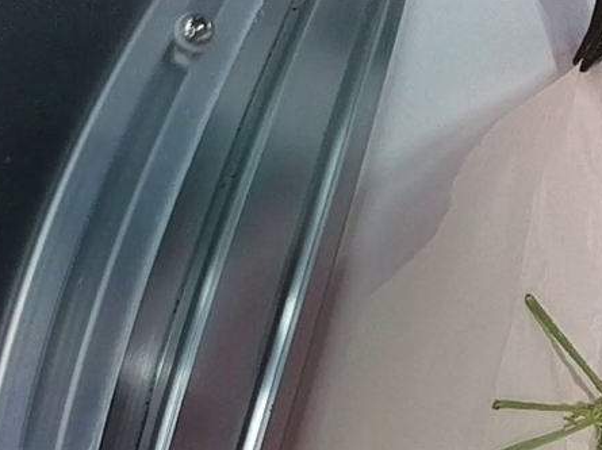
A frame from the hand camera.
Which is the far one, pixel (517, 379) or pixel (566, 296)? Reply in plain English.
Pixel (566, 296), by depth.
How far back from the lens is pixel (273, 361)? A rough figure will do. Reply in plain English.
14 cm.
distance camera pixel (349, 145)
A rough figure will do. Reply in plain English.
Close to 17 cm.
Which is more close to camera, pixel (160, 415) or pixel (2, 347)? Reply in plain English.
It looks like pixel (2, 347) is nearer.
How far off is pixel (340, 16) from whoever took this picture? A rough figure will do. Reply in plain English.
About 16 cm.
